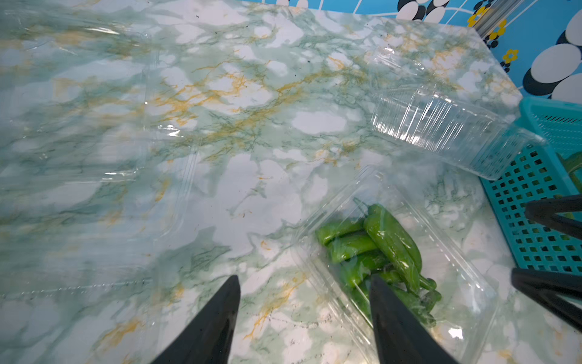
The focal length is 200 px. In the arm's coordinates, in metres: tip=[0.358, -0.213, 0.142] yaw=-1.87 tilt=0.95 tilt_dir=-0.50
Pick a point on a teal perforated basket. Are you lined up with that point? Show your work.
Teal perforated basket: at (535, 189)
Where the gripper would land if lowered vertically: (266, 280)
Offset right in the picture ≈ 0.330 m
Offset up in the picture ≈ 0.097 m
Picture right, in the arm's axes = (cos(yaw), sin(yaw)) = (cos(-1.87), sin(-1.87)) = (-0.295, -0.956)
Picture up, in the arm's axes = (-sin(yaw), cos(yaw)) = (0.956, -0.295)
Move = offset right × picture right + offset up × picture up = 0.330 × (-0.295, -0.956) + 0.097 × (0.956, -0.295) = (-0.005, -0.344) m
Goal = tip + move = (0.358, -0.213) + (-0.005, -0.344) = (0.353, -0.557) m
Distance to move = √((-0.005)² + (-0.344)²) = 0.344 m
Lined up (within 0.02 m)? 0.344 ≥ 0.02, so no
